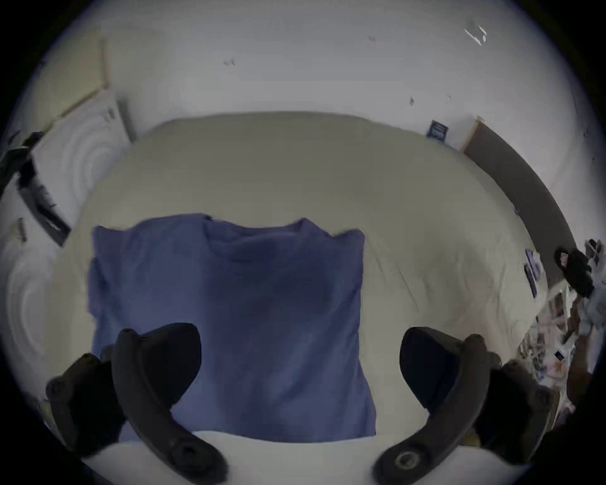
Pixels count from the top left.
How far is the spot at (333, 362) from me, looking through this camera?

Close to 18.4 centimeters.

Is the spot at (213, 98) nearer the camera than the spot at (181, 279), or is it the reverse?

Closer: the spot at (181, 279)

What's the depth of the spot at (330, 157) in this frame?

The spot at (330, 157) sits about 40.9 centimeters away.

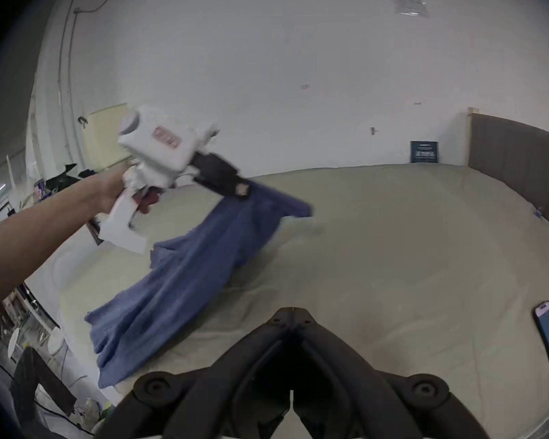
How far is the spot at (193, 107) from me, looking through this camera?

Close to 110.2 centimeters.

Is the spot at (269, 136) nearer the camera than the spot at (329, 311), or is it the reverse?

Closer: the spot at (329, 311)

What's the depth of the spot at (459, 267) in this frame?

The spot at (459, 267) sits about 26.0 centimeters away.

